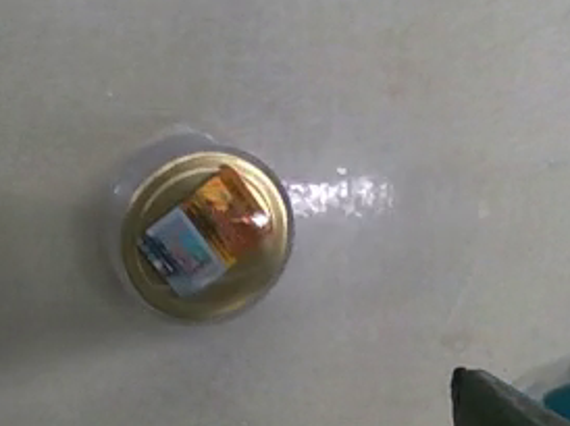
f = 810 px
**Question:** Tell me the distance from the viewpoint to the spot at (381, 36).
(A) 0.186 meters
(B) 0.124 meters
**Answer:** (A)

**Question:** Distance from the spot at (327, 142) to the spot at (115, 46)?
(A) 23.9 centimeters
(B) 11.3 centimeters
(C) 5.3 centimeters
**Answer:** (C)

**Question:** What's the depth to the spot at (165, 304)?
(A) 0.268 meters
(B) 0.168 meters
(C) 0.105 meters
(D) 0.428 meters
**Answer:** (B)

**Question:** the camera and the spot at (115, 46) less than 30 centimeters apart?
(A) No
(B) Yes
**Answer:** (B)

